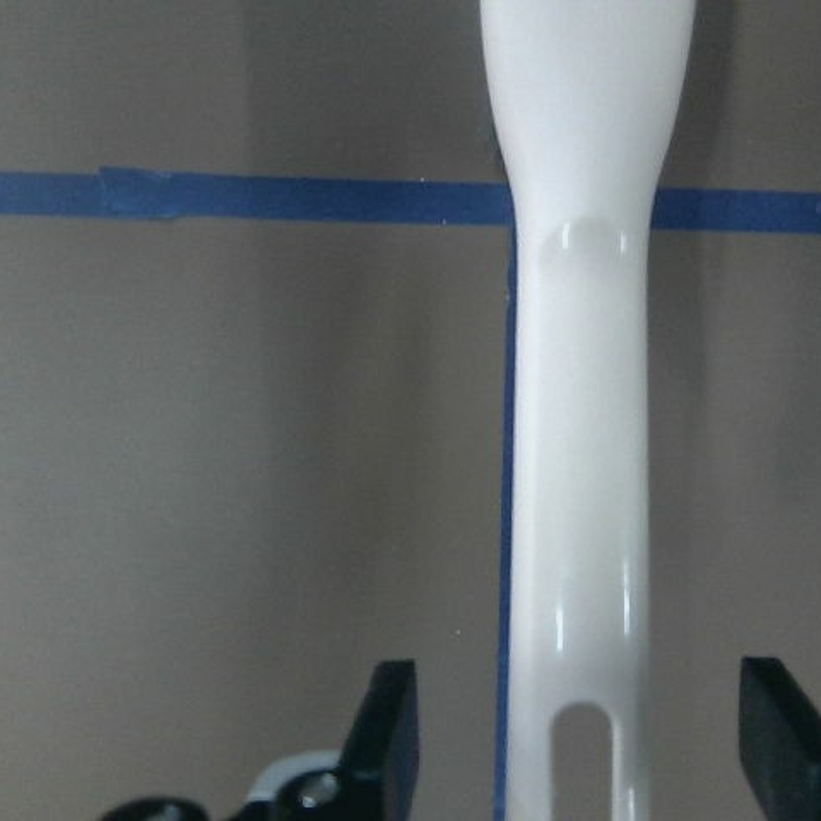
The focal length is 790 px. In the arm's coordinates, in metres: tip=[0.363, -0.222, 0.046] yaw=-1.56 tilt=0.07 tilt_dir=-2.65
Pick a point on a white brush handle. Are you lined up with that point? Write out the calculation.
White brush handle: at (585, 72)
Where the gripper would land: (577, 695)
Offset right in the image ≈ 0.002 m
Offset up in the image ≈ 0.121 m
Image right, in the arm's axes = (cos(yaw), sin(yaw)) = (cos(-1.56), sin(-1.56)) = (0.011, -1.000)
Image up, in the arm's axes = (-sin(yaw), cos(yaw)) = (1.000, 0.011)
Move = offset right · image right + offset up · image up = 0.002 · (0.011, -1.000) + 0.121 · (1.000, 0.011) = (0.121, -0.001) m
Goal = tip + move = (0.363, -0.222) + (0.121, -0.001) = (0.484, -0.223) m
Distance to move = √(0.121² + (-0.001)²) = 0.121 m
Lined up (within 0.02 m)? 0.121 ≥ 0.02, so no
